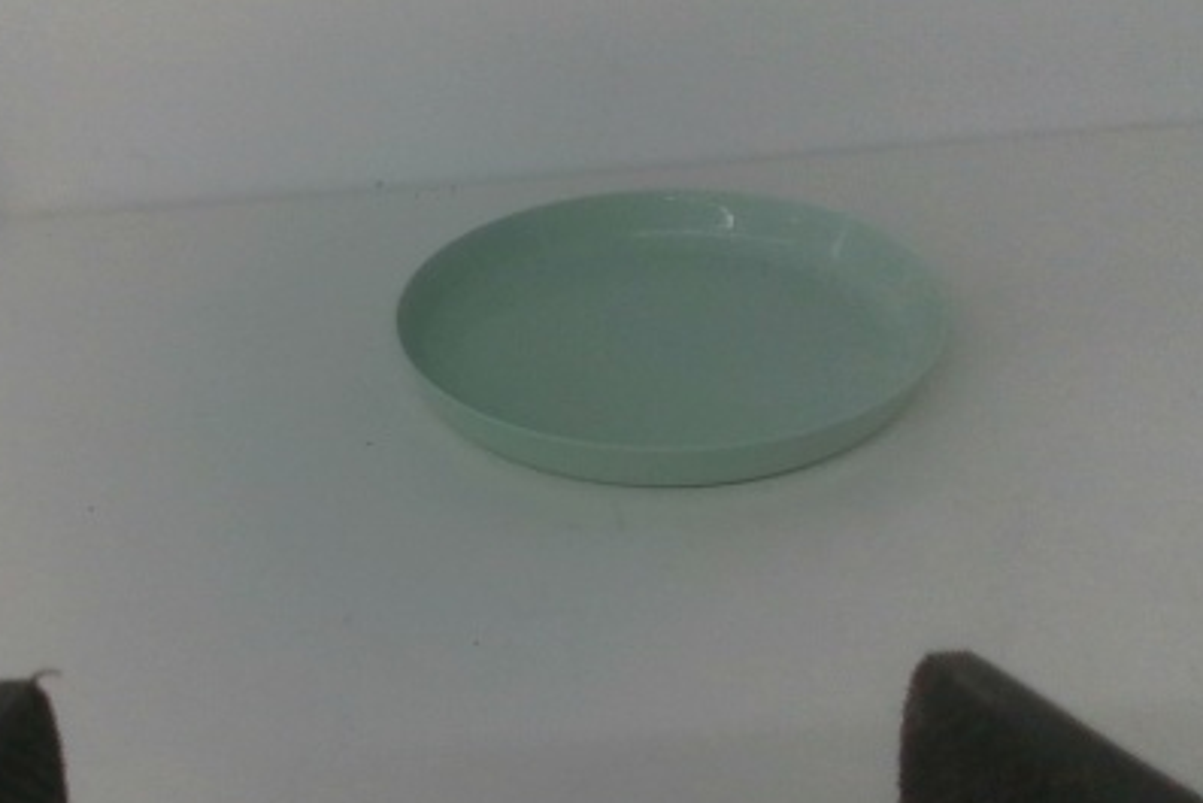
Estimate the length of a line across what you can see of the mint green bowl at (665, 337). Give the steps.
Real span ≈ 18.0 cm
Opposite edges: (401, 337), (943, 337)
Span in the image = 943 − 401 = 542 px
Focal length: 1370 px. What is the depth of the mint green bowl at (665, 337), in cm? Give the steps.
Depth = focal length × real span ÷ span in the image = 1370 × 18.0 ÷ 542 = 45.5 cm
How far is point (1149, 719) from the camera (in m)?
0.314
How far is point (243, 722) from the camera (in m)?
0.338
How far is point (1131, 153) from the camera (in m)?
0.582
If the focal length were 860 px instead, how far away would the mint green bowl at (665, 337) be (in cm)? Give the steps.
Depth = focal length × real span ÷ span in the image = 860 × 18.0 ÷ 542 = 28.6 cm
